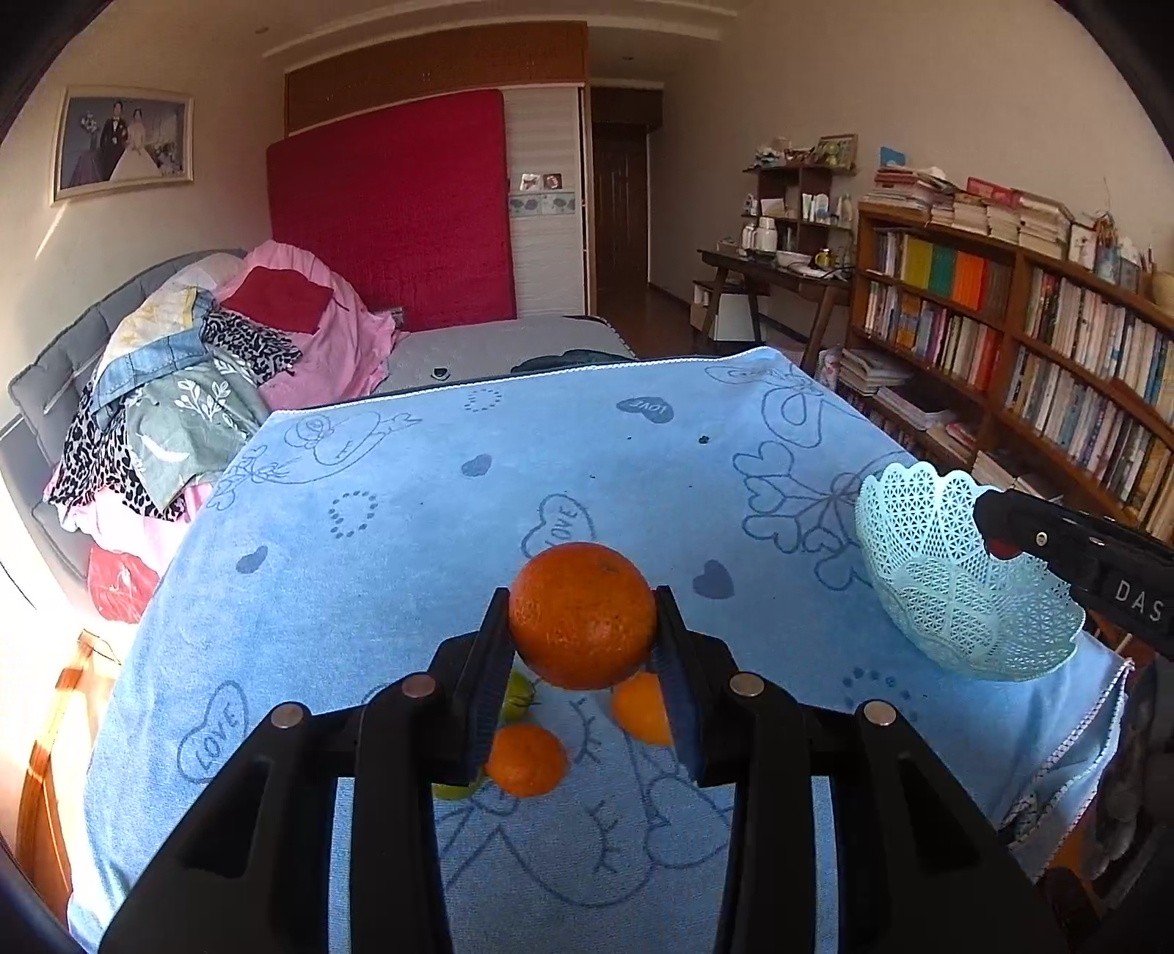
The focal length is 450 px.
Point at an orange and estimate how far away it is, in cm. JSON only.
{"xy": [580, 604], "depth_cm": 9.8}
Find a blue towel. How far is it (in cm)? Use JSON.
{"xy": [360, 534], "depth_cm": 34.8}
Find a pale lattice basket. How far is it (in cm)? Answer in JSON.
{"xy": [915, 551], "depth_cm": 29.1}
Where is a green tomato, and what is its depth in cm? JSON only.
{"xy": [519, 690], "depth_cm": 21.9}
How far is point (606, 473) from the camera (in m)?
0.42
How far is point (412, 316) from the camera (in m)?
2.82
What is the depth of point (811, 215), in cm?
176.7
